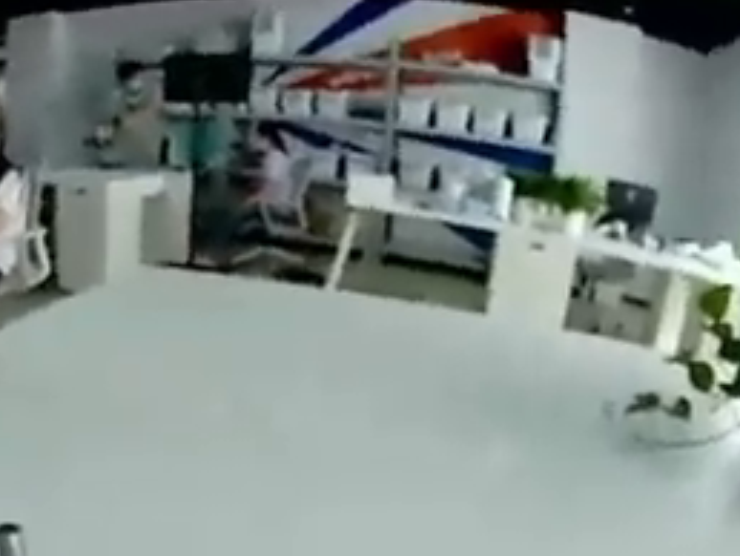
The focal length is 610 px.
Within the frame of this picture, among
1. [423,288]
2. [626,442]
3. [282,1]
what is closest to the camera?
[626,442]

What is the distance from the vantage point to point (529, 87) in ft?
17.372

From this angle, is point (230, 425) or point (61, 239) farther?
point (61, 239)

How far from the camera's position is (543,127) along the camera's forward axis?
527.0cm

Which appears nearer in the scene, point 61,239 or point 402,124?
point 61,239

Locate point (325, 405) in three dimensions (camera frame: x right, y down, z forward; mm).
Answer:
(-51, 150, 707)

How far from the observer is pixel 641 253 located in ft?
10.464

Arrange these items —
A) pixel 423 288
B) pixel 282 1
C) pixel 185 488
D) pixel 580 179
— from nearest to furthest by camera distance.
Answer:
pixel 185 488 → pixel 580 179 → pixel 423 288 → pixel 282 1

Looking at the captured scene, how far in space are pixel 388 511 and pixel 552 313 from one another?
2.724m

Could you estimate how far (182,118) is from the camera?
169.72 inches

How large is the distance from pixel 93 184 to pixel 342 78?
2.899 meters

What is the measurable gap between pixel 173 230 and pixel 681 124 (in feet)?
14.905

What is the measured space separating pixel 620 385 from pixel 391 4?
17.404ft

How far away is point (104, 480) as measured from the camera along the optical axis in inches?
18.96

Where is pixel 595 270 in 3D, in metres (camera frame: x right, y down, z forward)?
(1.829, -0.114, 4.689)

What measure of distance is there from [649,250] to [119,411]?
336.7 cm

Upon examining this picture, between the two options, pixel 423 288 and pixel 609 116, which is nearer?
pixel 423 288

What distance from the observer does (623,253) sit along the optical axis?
125.08 inches

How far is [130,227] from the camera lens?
363.4 centimetres

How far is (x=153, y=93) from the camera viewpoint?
4347 millimetres

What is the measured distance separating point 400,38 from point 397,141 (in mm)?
1032

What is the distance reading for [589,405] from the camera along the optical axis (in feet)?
2.735

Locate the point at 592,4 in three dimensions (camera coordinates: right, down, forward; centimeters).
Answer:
(222.9, -260.1, 508.8)
